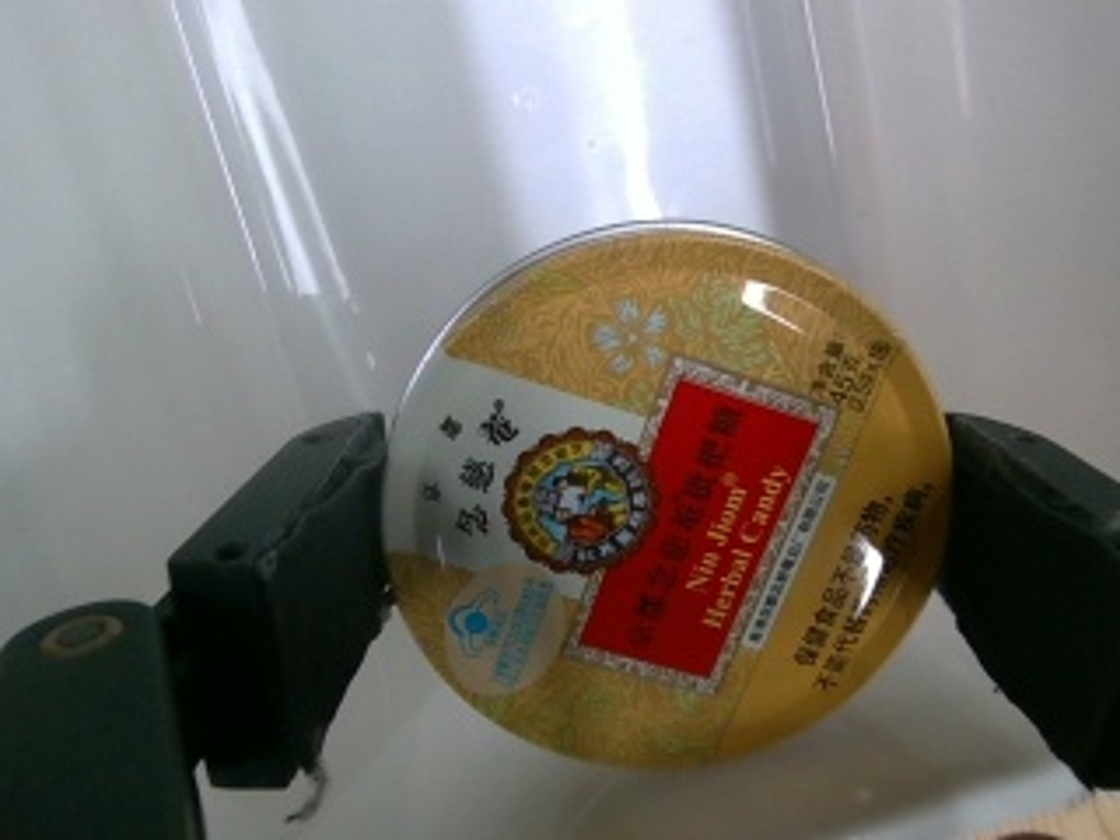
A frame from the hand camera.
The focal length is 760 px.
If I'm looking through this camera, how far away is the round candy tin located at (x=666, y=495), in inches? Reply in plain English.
Measured from the camera, the round candy tin located at (x=666, y=495) is 3.1 inches away.
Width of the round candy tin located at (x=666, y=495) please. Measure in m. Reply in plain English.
The breadth of the round candy tin located at (x=666, y=495) is about 0.059 metres.
